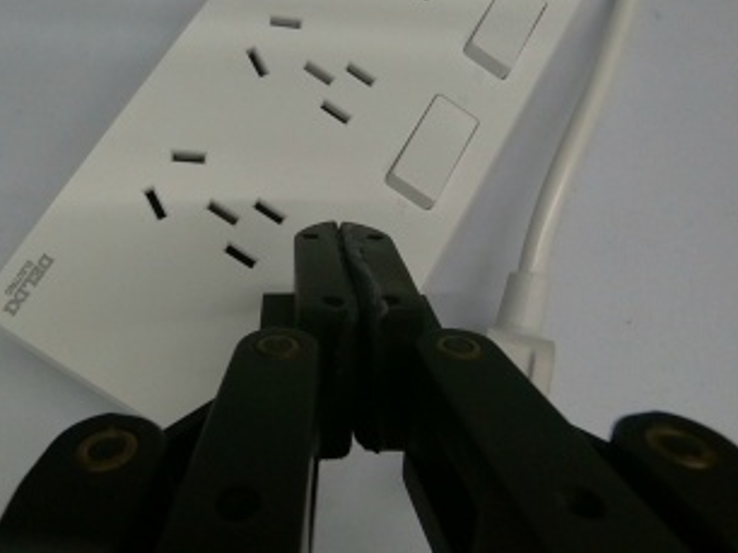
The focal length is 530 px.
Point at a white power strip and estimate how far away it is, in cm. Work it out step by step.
Location: (329, 105)
Edge pixels: (172, 50), (438, 254)
Size in pixels = √((438 − 172)² + (254 − 50)²) = 335 px
True size ≈ 8.2 cm
Distance = focal length × true size ÷ size in pixels = 530 × 8.2 ÷ 335 = 13.0 cm
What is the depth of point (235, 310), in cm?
12.0
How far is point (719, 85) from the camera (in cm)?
18.0
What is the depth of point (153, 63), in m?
0.15
